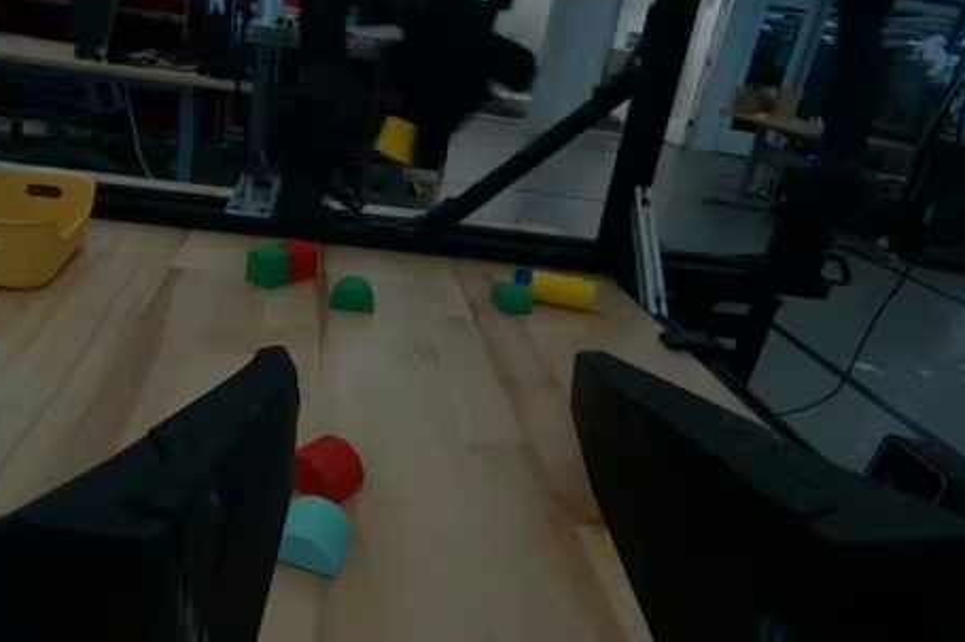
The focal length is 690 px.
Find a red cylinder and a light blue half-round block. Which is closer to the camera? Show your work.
Red cylinder: pixel (329, 473), depth ≈ 36.1 cm
Light blue half-round block: pixel (317, 543), depth ≈ 31.3 cm
Depths: 31.3 < 36.1
Closer to the camera: light blue half-round block
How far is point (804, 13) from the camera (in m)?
3.748
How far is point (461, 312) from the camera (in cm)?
62.9
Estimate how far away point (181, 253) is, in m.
0.671
